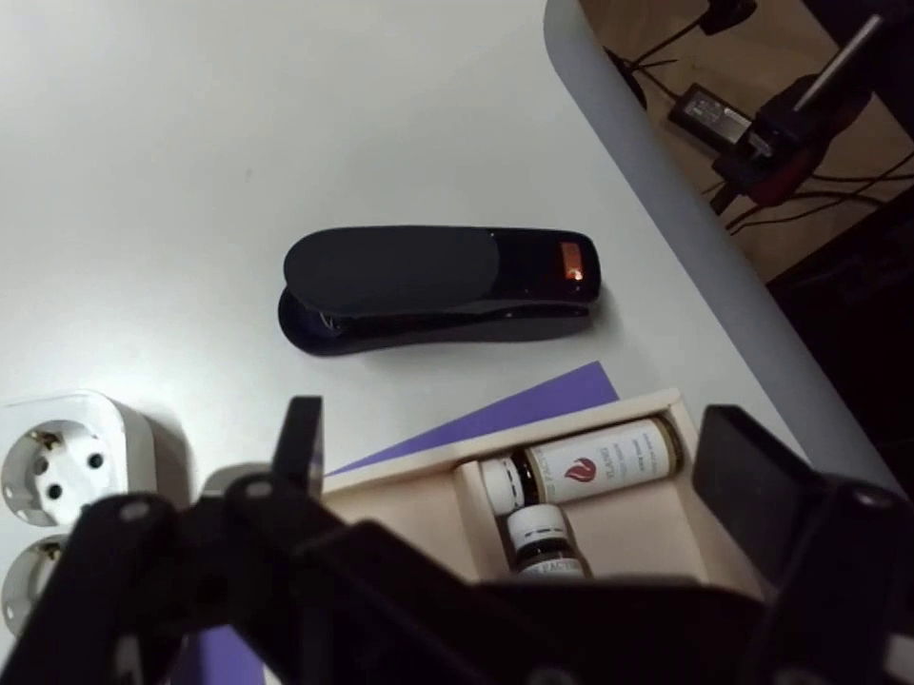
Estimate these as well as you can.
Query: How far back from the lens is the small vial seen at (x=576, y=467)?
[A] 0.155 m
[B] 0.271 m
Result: B
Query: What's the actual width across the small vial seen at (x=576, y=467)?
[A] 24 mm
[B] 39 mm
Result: A
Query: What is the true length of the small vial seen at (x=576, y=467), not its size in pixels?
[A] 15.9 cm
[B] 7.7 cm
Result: B
